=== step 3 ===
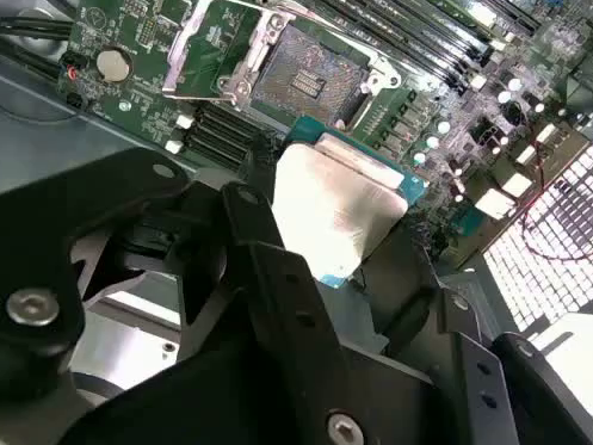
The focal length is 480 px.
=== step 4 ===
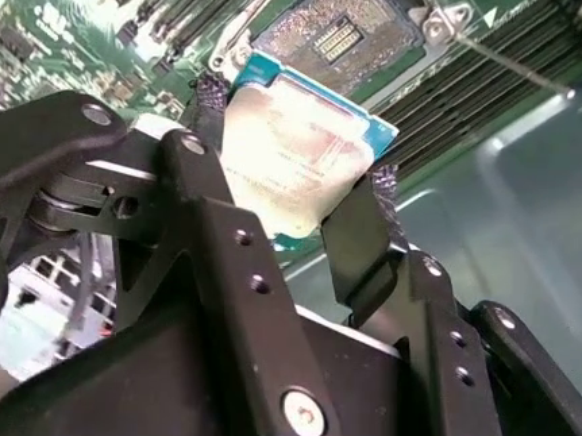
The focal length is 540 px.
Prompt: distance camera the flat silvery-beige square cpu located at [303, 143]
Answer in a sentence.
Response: It's roughly 143 millimetres from the lens.

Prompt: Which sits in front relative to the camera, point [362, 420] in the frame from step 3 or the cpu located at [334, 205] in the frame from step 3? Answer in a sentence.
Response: Point [362, 420] in the frame from step 3 is closest.

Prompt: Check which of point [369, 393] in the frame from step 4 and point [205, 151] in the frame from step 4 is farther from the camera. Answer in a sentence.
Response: That would be point [205, 151] in the frame from step 4.

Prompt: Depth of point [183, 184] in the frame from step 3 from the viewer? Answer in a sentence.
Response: Its depth is about 104 millimetres.

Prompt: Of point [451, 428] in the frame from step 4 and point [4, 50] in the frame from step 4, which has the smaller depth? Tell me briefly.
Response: Going with point [451, 428] in the frame from step 4.

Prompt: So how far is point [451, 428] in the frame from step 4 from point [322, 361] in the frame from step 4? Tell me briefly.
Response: ~20 millimetres

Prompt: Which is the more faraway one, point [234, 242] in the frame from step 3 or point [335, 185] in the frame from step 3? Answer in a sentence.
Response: Point [335, 185] in the frame from step 3 is more distant.

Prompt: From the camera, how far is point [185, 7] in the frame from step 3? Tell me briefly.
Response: 284 millimetres or so.

